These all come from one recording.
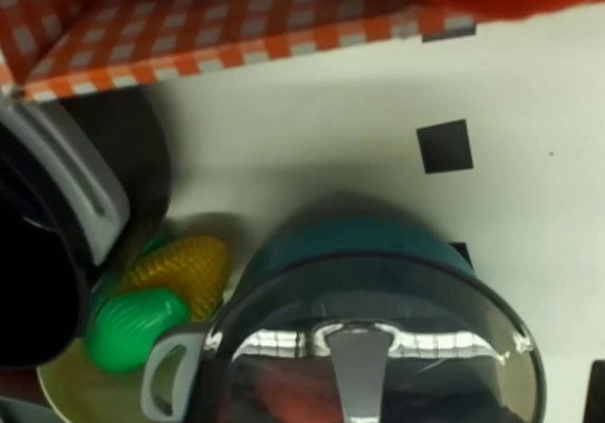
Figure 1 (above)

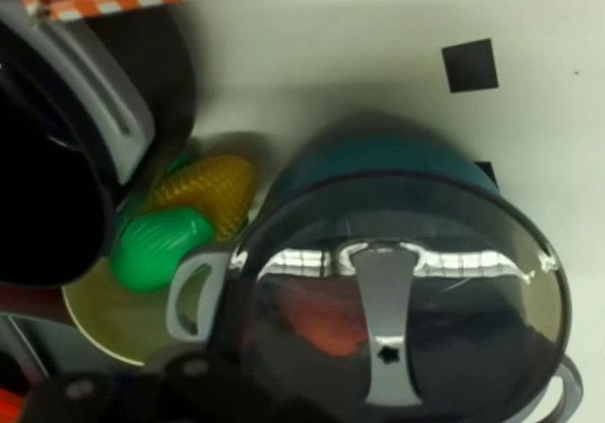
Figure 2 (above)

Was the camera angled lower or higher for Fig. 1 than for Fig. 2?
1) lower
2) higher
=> 2
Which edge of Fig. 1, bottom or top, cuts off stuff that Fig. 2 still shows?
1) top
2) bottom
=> 2
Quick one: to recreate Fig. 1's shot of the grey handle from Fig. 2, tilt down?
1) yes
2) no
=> 2
